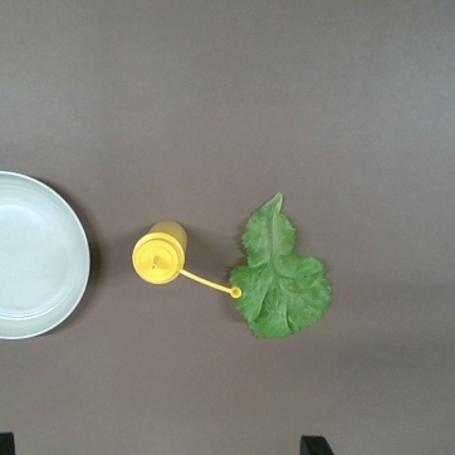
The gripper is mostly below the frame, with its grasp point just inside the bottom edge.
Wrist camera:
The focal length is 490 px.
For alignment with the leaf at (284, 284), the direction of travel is right.
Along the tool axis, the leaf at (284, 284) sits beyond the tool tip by 411 mm.
